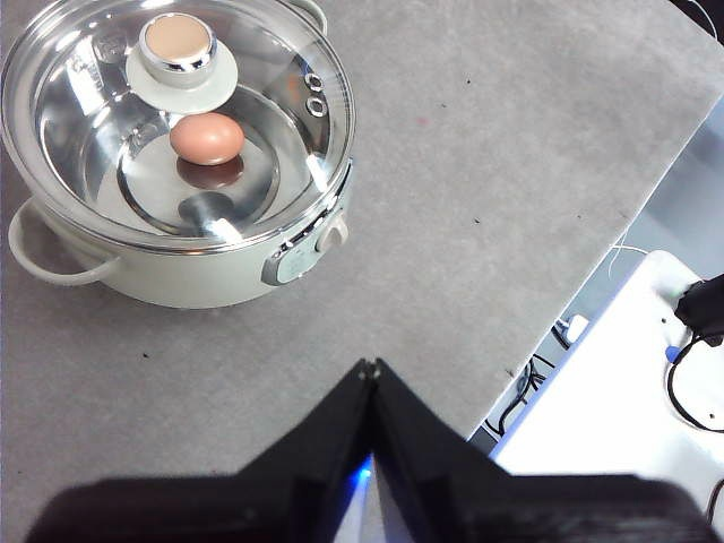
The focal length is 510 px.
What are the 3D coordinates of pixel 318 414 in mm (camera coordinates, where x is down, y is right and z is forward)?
(27, -10, 98)

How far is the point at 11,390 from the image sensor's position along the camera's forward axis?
1.313ft

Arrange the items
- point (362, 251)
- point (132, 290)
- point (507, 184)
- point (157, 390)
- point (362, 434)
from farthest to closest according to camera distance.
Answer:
point (507, 184) > point (362, 251) > point (157, 390) > point (132, 290) > point (362, 434)

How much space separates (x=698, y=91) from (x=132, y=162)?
700 mm

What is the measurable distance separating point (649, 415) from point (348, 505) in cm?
53.1

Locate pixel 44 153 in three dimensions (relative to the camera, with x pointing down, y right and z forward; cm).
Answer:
(-7.9, -21.7, 34.4)

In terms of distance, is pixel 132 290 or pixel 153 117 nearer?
pixel 132 290

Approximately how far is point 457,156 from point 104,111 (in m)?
0.346

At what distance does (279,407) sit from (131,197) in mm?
216

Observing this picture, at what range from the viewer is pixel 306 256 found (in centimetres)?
40.1

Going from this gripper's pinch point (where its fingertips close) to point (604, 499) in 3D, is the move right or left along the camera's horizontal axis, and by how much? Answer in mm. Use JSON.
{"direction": "right", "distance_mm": 24}

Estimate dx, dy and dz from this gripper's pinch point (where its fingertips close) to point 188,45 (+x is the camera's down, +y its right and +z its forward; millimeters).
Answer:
(-167, -112, 185)

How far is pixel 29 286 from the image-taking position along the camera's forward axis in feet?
1.414

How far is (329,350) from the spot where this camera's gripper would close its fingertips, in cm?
33.5

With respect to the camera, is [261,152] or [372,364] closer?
[372,364]

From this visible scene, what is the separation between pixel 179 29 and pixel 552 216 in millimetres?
411

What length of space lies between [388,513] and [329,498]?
30mm

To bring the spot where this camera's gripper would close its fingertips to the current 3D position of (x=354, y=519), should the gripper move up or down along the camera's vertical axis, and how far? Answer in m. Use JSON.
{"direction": "down", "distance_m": 0.024}

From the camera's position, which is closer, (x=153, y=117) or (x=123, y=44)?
(x=123, y=44)

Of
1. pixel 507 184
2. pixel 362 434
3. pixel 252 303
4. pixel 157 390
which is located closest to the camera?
pixel 362 434

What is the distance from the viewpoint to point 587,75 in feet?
2.146

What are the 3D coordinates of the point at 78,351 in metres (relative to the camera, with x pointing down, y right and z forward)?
(0.064, -0.237, 0.420)

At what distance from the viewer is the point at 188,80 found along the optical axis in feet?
1.048

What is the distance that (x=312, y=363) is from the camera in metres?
0.456

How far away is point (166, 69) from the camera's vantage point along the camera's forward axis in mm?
310

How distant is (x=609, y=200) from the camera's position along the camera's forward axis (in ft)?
1.927

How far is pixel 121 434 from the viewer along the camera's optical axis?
405 millimetres
